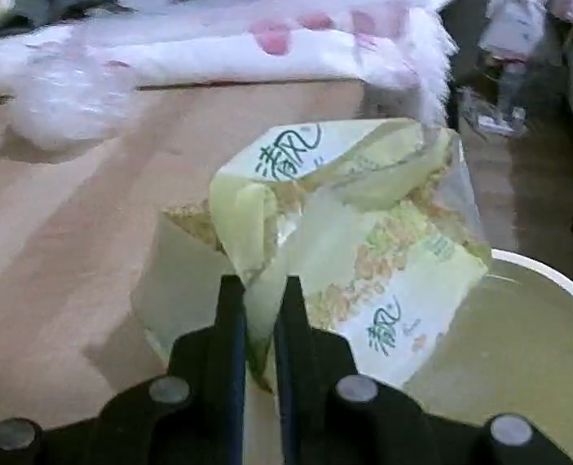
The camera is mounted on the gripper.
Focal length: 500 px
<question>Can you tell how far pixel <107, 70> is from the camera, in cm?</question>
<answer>Its depth is about 32.5 cm.</answer>
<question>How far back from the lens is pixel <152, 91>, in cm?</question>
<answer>Somewhere near 38.7 cm.</answer>
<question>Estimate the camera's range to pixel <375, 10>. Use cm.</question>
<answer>Maybe 36.3 cm.</answer>
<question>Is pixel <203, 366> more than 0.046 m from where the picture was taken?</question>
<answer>yes</answer>
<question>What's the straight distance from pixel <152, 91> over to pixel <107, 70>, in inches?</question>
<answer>It comes to 2.5 in.</answer>
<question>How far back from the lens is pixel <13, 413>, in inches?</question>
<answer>The camera is 7.2 in from pixel <13, 413>.</answer>
